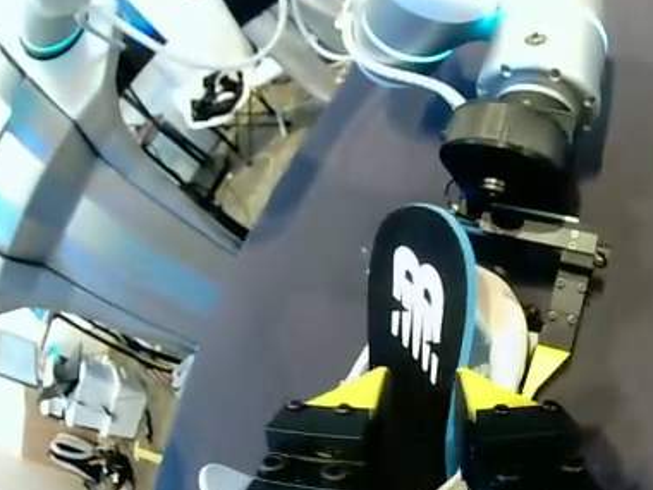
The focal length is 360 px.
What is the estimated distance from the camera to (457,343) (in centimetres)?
12.0

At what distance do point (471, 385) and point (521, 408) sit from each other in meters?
0.019

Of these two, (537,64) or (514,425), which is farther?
(537,64)

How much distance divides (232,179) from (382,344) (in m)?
2.353

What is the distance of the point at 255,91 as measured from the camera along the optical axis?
256.4cm

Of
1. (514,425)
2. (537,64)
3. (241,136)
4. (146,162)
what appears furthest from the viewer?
(241,136)

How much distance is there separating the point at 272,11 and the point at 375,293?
1.500 meters

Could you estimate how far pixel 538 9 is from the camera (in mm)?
187

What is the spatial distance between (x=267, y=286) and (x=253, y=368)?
94 mm

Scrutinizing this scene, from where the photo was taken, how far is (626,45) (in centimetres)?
26.3

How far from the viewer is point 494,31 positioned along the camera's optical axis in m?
0.225

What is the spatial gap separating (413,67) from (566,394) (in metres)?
0.304

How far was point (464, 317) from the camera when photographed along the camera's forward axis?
0.117 metres

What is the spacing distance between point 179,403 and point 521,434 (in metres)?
0.455

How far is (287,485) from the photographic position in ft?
0.223

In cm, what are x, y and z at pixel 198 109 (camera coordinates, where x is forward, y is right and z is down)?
(215.0, -87.8, -85.0)

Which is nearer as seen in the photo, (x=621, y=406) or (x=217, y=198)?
(x=621, y=406)

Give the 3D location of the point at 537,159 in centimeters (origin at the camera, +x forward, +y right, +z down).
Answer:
(14.3, 9.5, -4.1)

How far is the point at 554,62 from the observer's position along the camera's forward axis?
0.176m

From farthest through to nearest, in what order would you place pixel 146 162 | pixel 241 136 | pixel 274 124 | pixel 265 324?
pixel 241 136, pixel 274 124, pixel 146 162, pixel 265 324

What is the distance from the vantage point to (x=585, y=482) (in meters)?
0.050

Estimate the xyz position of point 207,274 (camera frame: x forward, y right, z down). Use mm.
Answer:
(760, -264, 62)
